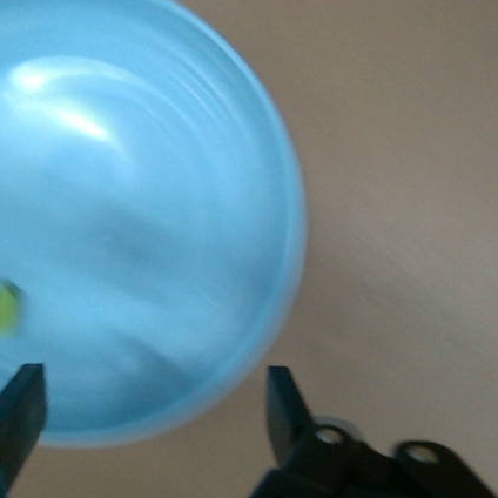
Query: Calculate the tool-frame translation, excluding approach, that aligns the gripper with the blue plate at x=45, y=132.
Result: left by 5 cm, up by 10 cm
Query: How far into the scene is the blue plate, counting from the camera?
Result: about 20 cm
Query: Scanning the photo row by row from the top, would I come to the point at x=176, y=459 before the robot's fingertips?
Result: no
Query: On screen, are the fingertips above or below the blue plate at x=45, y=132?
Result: below
